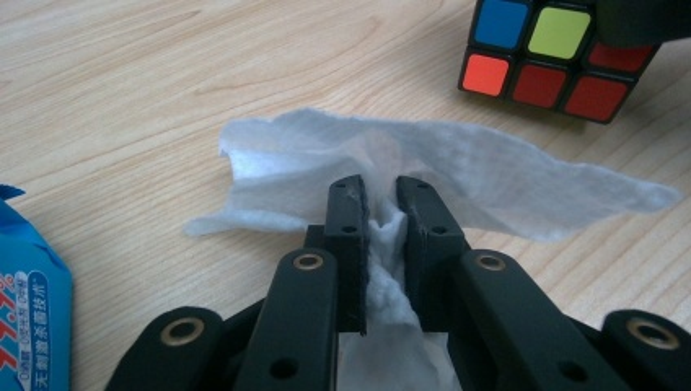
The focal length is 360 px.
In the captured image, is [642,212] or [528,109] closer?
[642,212]

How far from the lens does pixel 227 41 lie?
0.17 meters

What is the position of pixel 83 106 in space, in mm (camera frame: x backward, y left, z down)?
(-152, 114, -39)

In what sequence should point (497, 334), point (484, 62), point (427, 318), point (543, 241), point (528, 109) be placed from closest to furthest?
point (497, 334), point (427, 318), point (543, 241), point (484, 62), point (528, 109)

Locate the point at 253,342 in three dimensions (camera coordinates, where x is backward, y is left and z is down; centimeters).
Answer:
(-5.1, 1.3, 2.1)

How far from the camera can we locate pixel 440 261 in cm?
7.6

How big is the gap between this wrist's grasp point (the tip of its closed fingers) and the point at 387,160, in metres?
0.02

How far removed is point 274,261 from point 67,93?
0.419 feet

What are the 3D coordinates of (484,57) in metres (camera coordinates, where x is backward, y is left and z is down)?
(-0.127, -0.050, -0.050)

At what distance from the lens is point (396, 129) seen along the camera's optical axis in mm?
119

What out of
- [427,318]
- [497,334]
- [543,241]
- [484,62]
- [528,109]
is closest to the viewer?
[497,334]

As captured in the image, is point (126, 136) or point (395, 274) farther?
point (126, 136)

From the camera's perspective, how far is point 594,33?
109 mm

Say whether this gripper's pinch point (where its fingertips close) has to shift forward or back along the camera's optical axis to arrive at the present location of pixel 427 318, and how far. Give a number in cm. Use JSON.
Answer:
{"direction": "back", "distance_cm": 3.3}

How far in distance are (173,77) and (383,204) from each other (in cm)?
12.3

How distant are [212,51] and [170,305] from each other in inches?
4.75

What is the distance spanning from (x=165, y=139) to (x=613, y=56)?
162mm

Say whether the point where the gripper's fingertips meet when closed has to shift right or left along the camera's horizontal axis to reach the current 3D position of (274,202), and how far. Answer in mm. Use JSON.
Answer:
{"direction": "left", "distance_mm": 31}

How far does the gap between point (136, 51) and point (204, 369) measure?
17.4cm

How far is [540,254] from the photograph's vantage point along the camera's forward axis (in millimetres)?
114

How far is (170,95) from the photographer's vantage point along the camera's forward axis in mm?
155

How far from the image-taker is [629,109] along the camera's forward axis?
14.8 centimetres

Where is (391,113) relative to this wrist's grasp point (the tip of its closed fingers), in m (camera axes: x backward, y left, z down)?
(-0.035, -0.010, -0.042)

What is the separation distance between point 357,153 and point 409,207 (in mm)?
36

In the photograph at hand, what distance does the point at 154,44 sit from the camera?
0.568 ft

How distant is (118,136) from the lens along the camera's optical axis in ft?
0.47

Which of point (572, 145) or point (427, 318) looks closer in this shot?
point (427, 318)
